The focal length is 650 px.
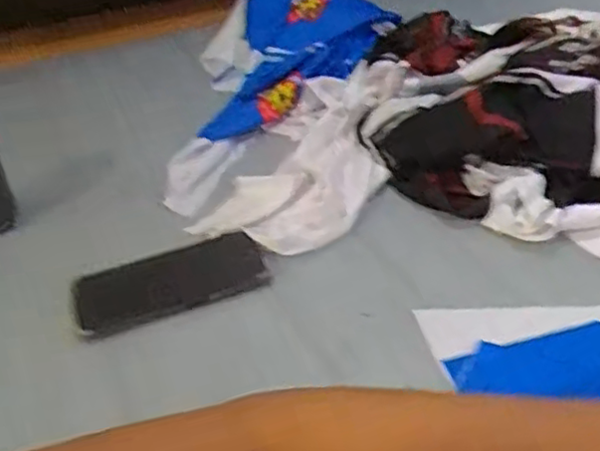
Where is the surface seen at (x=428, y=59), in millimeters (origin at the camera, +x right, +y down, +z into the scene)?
(166, -214, 828)

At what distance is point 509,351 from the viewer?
1.657ft

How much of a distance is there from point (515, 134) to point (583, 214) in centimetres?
10.9

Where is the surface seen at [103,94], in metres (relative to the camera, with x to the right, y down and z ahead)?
(-0.376, -0.252, 1.258)

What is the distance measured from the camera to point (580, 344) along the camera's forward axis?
507 mm

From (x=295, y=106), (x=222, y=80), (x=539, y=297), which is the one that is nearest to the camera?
(x=539, y=297)

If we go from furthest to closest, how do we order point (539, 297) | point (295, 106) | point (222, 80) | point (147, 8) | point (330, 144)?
point (147, 8), point (222, 80), point (295, 106), point (330, 144), point (539, 297)

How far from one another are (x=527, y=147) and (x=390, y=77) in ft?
0.658

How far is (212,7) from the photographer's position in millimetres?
1251

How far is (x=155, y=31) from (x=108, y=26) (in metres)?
0.095

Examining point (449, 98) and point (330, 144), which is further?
point (330, 144)

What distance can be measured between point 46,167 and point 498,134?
591 mm

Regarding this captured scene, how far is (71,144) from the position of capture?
1284 millimetres

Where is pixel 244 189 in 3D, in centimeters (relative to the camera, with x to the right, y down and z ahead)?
(-6.0, -3.9, 70.9)

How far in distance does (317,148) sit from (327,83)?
0.494 feet

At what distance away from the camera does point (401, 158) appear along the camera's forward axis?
69.8cm

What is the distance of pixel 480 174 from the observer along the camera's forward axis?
0.674 m

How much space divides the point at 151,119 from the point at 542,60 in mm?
780

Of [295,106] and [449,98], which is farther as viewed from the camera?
[295,106]

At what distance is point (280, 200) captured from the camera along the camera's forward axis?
0.692 metres

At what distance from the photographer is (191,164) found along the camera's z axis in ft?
2.596

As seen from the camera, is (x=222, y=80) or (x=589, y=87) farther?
(x=222, y=80)

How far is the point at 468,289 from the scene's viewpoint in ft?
2.011
